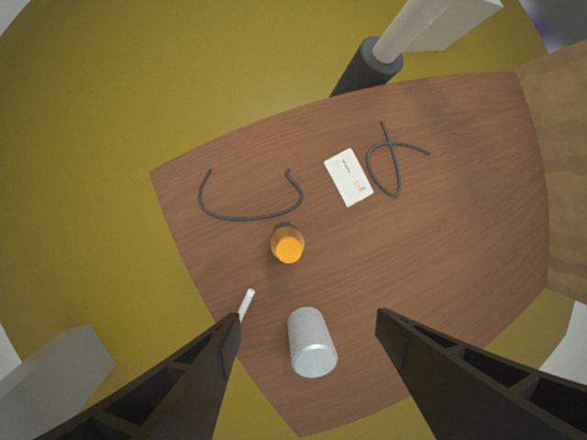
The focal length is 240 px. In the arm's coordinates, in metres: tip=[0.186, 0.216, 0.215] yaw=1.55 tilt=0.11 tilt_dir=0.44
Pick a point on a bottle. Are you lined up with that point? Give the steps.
Bottle: pixel (287, 244)
Spot straight below the gripper: (289, 247)
Error right in the picture ≈ -0.002 m
Error up in the picture ≈ 0.003 m
Picture right, in the arm's axes = (cos(yaw), sin(yaw)) = (cos(1.55), sin(1.55)) = (0.021, 1.000)
Picture up, in the arm's axes = (-sin(yaw), cos(yaw)) = (-1.000, 0.021)
Move = error right * picture right + error up * picture up = -0.002 * (0.021, 1.000) + 0.003 * (-1.000, 0.021) = (-0.003, -0.002) m
Goal = tip + move = (0.186, 0.216) + (-0.003, -0.002) = (0.183, 0.214) m
Distance to move = sqrt((-0.003)^2 + (-0.002)^2) = 0.004 m
Lined up (within 0.02 m)? 0.004 < 0.02, so yes
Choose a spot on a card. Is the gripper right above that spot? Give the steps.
Card: pixel (348, 177)
Spot straight below the gripper: (289, 247)
Error right in the picture ≈ 0.106 m
Error up in the picture ≈ 0.088 m
Picture right, in the arm's axes = (cos(yaw), sin(yaw)) = (cos(1.55), sin(1.55)) = (0.021, 1.000)
Picture up, in the arm's axes = (-sin(yaw), cos(yaw)) = (-1.000, 0.021)
Move = error right * picture right + error up * picture up = 0.106 * (0.021, 1.000) + 0.088 * (-1.000, 0.021) = (-0.086, 0.108) m
Goal = tip + move = (0.186, 0.216) + (-0.086, 0.108) = (0.100, 0.324) m
Distance to move = sqrt((-0.086)^2 + 0.108^2) = 0.138 m
Lined up (within 0.02 m)? 0.138 >= 0.02, so no
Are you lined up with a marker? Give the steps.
Marker: pixel (246, 302)
Spot straight below the gripper: (289, 247)
Error right in the picture ≈ -0.069 m
Error up in the picture ≈ -0.122 m
Picture right, in the arm's axes = (cos(yaw), sin(yaw)) = (cos(1.55), sin(1.55)) = (0.021, 1.000)
Picture up, in the arm's axes = (-sin(yaw), cos(yaw)) = (-1.000, 0.021)
Move = error right * picture right + error up * picture up = -0.069 * (0.021, 1.000) + (-0.122) * (-1.000, 0.021) = (0.121, -0.072) m
Goal = tip + move = (0.186, 0.216) + (0.121, -0.072) = (0.307, 0.144) m
Distance to move = sqrt(0.121^2 + (-0.072)^2) = 0.141 m
Lined up (within 0.02 m)? 0.141 >= 0.02, so no
